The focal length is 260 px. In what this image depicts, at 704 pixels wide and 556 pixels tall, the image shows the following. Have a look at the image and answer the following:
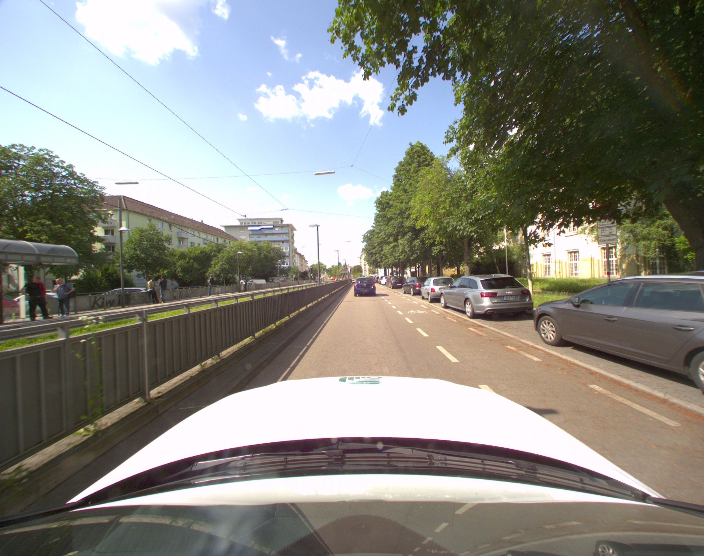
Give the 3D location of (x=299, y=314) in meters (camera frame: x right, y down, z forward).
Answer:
(-1.82, 1.24, 9.31)

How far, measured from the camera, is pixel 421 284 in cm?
1633

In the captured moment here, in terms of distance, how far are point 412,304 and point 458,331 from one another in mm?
7012

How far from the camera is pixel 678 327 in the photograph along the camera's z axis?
3.23 metres

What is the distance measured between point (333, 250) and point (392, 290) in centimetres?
895

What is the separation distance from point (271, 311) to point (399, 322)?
13.3ft

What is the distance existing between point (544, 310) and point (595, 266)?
3095cm

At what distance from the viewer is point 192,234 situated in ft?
211

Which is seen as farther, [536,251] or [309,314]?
[536,251]

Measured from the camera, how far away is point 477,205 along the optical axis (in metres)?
6.79

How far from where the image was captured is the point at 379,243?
49.2m

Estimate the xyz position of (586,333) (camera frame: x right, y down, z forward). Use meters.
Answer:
(4.21, 0.99, 4.68)

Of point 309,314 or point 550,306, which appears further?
point 309,314

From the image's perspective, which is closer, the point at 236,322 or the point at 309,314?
the point at 236,322

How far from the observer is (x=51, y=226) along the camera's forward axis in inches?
770

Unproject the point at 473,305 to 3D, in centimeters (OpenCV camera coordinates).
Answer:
(406, 90, 881)

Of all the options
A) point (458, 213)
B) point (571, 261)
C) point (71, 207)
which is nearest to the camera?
point (458, 213)

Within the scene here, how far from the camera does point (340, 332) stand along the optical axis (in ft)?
24.1

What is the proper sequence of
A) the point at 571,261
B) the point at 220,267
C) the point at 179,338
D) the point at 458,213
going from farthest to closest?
the point at 220,267 → the point at 571,261 → the point at 458,213 → the point at 179,338

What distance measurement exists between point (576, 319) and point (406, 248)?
21718mm

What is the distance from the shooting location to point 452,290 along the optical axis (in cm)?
1071

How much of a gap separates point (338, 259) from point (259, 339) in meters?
26.7

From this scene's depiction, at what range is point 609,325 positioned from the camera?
4130mm
